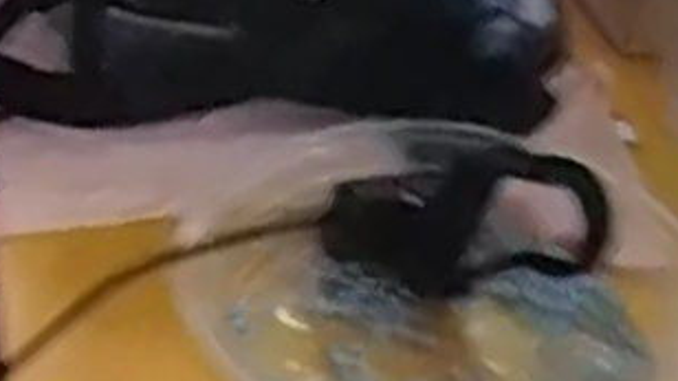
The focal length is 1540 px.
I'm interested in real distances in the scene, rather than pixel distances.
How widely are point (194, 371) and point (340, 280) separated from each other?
0.124 meters

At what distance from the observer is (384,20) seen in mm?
870

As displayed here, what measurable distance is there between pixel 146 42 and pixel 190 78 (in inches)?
1.34

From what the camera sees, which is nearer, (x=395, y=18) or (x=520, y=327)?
(x=520, y=327)

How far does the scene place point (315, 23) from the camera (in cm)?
85.8

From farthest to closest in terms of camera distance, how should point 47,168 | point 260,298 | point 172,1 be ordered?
1. point 172,1
2. point 47,168
3. point 260,298

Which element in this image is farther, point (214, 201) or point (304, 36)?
point (304, 36)

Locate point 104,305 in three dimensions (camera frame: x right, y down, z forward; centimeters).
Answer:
(-10.0, 4.9, 65.7)

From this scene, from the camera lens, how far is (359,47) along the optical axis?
0.869m

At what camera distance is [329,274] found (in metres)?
0.727

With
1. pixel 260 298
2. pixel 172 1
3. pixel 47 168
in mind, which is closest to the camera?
pixel 260 298

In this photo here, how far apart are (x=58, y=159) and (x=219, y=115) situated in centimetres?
8.9

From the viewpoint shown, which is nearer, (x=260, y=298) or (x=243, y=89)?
(x=260, y=298)

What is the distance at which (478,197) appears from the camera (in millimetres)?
689

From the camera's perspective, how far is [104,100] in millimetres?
820

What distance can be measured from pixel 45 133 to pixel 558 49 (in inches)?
11.22

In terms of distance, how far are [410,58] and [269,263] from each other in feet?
0.720

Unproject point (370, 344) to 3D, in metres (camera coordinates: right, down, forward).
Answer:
(0.015, 0.070, 0.703)

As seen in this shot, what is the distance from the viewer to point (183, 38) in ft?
2.695

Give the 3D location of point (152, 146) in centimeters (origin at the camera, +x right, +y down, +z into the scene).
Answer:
(-9.8, -2.3, 81.4)

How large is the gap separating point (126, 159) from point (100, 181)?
2.0 cm

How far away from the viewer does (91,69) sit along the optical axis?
0.812 meters

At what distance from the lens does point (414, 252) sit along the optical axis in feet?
2.283
